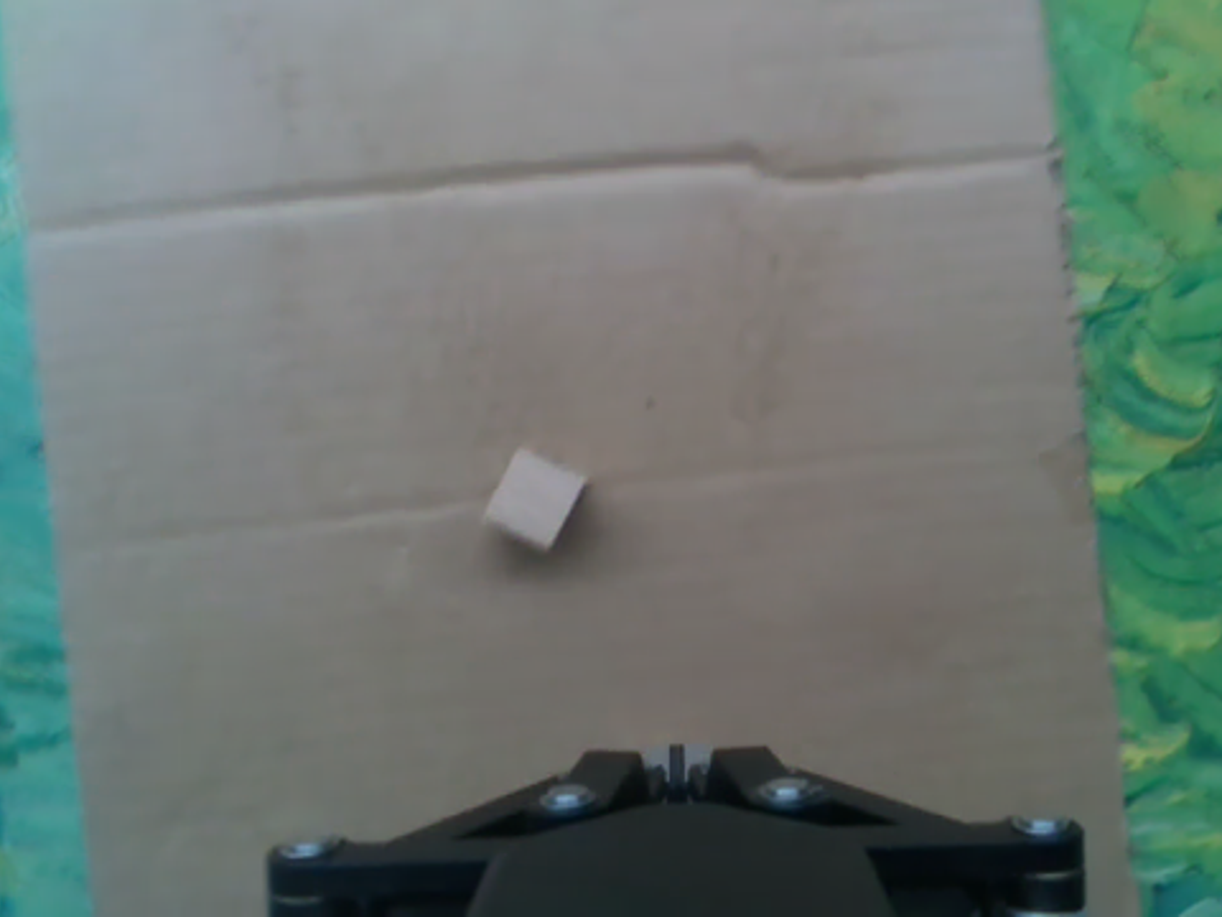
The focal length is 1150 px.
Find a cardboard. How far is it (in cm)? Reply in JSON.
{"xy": [635, 238], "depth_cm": 31.8}
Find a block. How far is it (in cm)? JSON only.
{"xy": [533, 500], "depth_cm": 30.1}
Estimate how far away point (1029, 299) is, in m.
0.32
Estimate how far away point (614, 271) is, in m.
0.32
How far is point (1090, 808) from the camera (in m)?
0.33
